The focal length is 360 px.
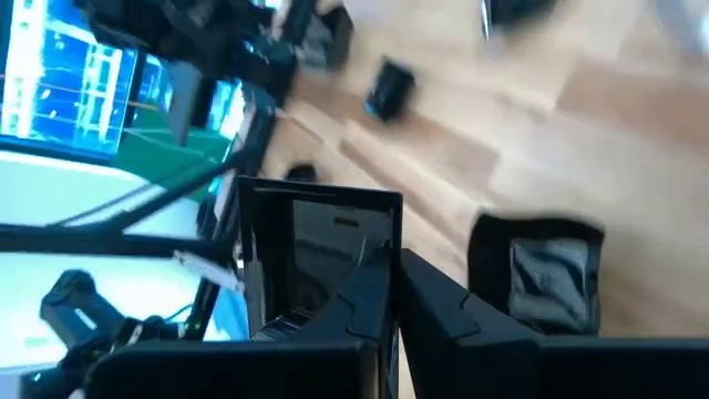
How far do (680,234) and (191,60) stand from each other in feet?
1.762

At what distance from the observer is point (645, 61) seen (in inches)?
8.85

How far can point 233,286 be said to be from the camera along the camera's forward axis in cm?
67.3

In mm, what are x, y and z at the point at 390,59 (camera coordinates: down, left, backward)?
(-166, -35, -425)

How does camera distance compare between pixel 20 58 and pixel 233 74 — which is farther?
pixel 20 58

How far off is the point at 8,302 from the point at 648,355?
3.485m

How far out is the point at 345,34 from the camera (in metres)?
0.491

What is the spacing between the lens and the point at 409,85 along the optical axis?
38.7cm

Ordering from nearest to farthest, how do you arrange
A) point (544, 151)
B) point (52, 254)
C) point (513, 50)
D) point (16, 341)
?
point (544, 151)
point (513, 50)
point (52, 254)
point (16, 341)

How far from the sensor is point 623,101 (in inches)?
9.08

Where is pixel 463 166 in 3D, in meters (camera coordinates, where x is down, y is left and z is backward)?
(-0.029, -0.091, -0.320)

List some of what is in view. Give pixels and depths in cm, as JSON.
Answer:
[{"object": "square plate", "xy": [316, 249], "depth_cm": 12.3}]

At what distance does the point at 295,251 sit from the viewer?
12.7 centimetres

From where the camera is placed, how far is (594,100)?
24.4 centimetres

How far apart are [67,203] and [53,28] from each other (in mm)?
1380

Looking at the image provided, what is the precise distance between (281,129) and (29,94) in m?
3.424

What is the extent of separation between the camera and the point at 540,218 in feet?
0.794

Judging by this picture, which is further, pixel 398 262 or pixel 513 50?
pixel 513 50
